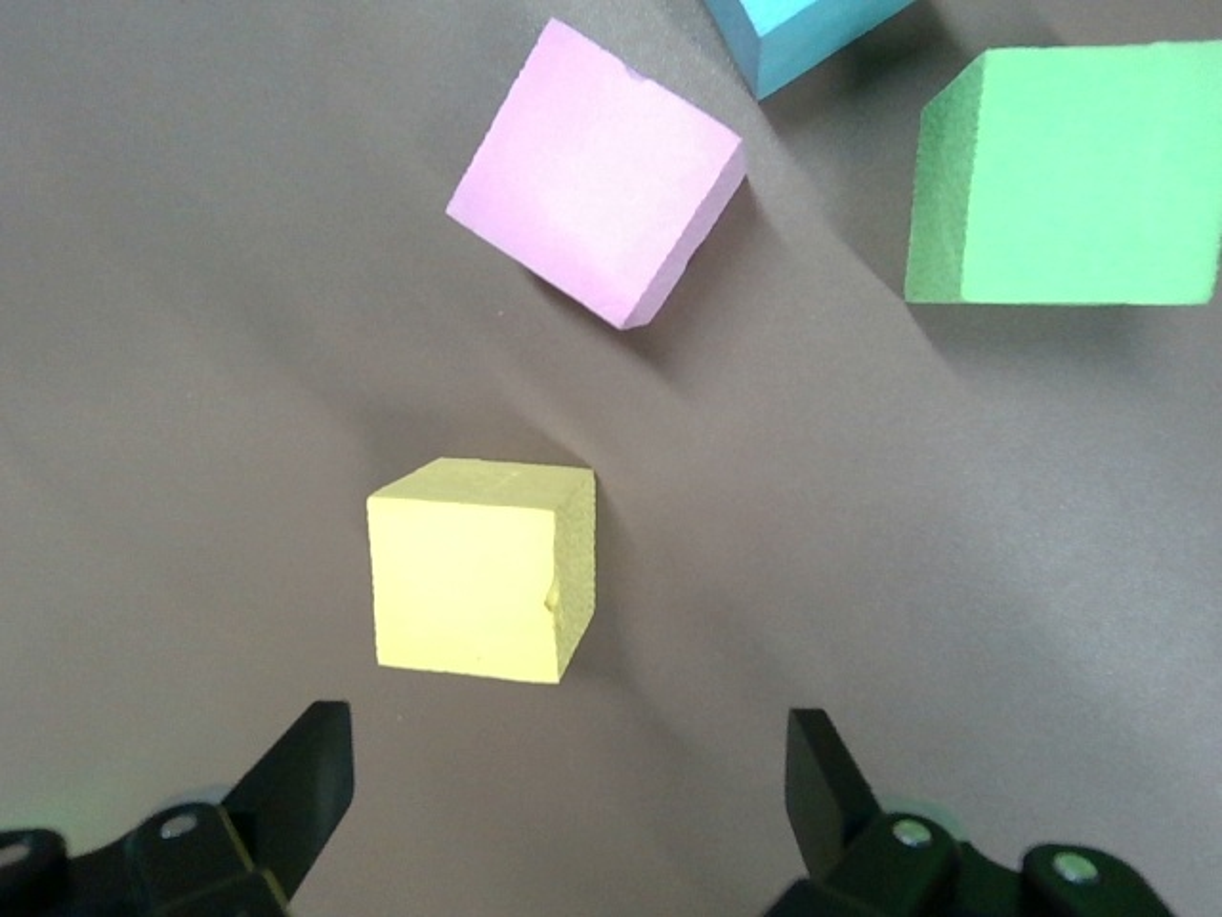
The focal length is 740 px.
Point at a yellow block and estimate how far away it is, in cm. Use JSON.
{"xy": [482, 568], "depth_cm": 23.4}
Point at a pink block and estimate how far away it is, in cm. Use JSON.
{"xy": [596, 172], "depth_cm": 20.3}
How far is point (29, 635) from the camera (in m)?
0.345
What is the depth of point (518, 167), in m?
0.206
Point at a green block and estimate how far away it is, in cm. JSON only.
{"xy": [1064, 176], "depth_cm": 18.2}
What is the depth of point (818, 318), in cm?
25.6
